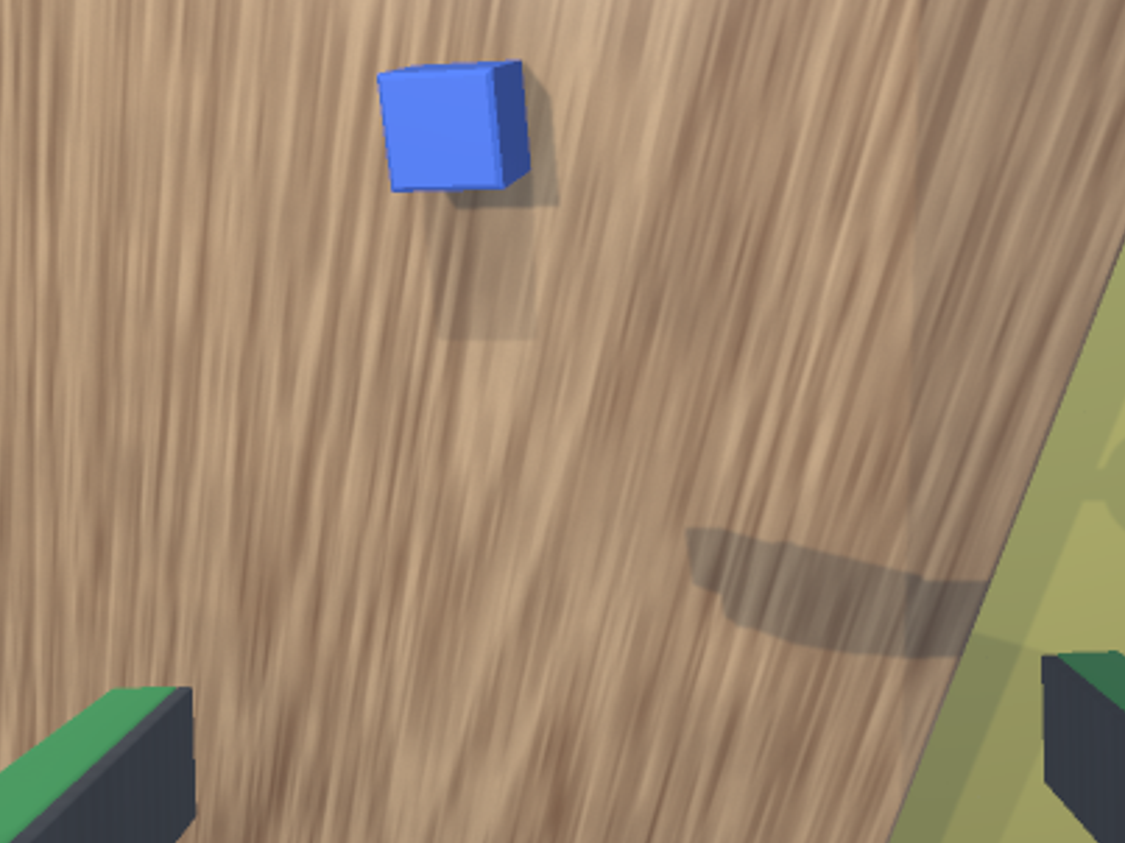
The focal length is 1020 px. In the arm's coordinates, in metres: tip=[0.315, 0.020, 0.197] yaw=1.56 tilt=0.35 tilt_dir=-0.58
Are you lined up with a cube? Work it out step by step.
Cube: at (453, 127)
Where the gripper would land: (725, 311)
Error right in the picture ≈ -0.068 m
Error up in the picture ≈ 0.059 m
Picture right, in the arm's axes = (cos(yaw), sin(yaw)) = (cos(1.56), sin(1.56)) = (0.011, 1.000)
Picture up, in the arm's axes = (-sin(yaw), cos(yaw)) = (-1.000, 0.011)
Move = error right · picture right + error up · picture up = -0.068 · (0.011, 1.000) + 0.059 · (-1.000, 0.011) = (-0.060, -0.067) m
New position = tip + move = (0.315, 0.020) + (-0.060, -0.067) = (0.255, -0.047) m
Distance to move = √((-0.060)² + (-0.067)²) = 0.090 m
Lined up (within 0.02 m)? 0.090 ≥ 0.02, so no
